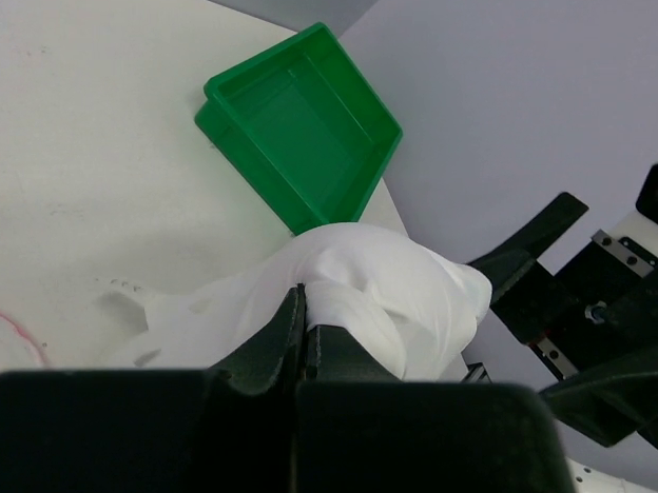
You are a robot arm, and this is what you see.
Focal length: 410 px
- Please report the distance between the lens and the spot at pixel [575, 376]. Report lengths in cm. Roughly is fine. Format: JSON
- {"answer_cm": 21}
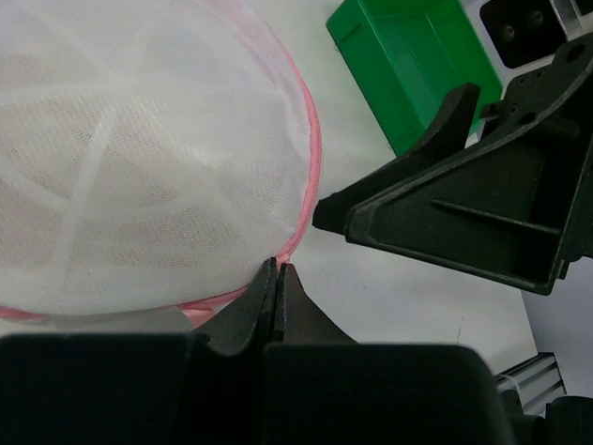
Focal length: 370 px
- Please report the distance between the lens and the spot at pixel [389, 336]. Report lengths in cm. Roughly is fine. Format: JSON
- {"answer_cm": 39}
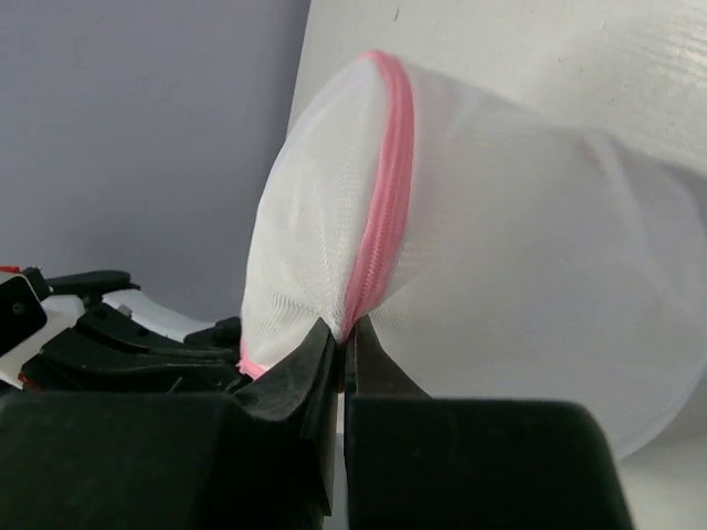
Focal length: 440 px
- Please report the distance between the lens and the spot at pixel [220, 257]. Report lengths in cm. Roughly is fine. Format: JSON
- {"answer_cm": 76}
